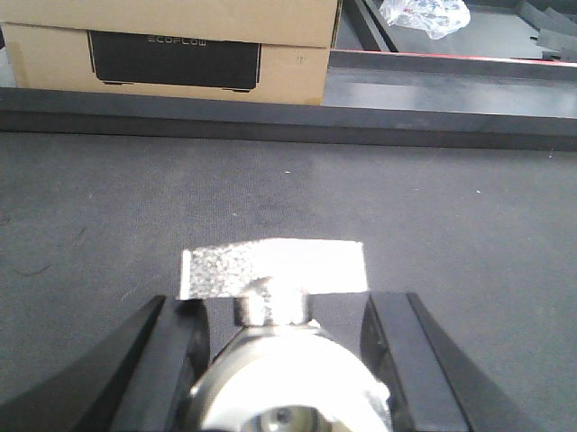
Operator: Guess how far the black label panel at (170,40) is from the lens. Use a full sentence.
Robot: The black label panel at (170,40) lies at roughly 0.66 m from the camera.
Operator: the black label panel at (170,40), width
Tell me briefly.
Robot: The black label panel at (170,40) is roughly 0.07 m across.
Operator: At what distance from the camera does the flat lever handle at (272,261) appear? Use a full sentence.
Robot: The distance from the camera to the flat lever handle at (272,261) comes out to 0.11 m.
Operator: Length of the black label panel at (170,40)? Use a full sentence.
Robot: The physical length of the black label panel at (170,40) comes to roughly 0.25 m.
